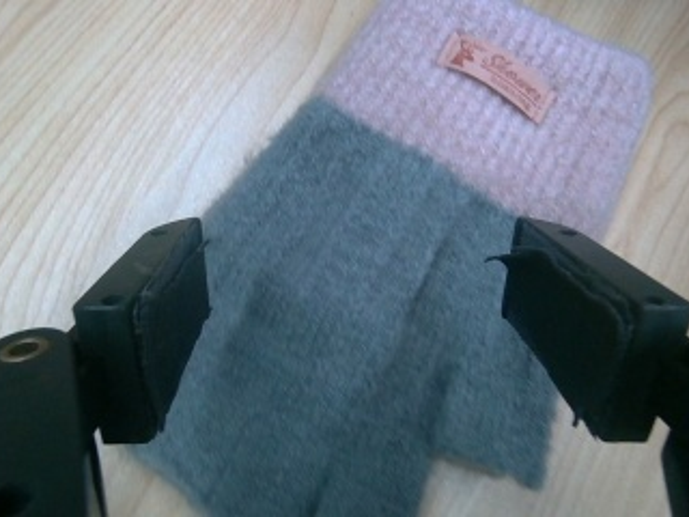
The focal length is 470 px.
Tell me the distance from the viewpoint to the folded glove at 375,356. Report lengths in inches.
~4.9 in.
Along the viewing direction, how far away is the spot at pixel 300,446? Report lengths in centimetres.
~11.8 cm.
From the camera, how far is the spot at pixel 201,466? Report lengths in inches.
~4.6 in.
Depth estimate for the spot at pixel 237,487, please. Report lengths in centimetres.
~11.6 cm.
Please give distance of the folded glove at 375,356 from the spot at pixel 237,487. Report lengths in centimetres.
~4.8 cm.
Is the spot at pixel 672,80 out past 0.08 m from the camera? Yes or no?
Yes.
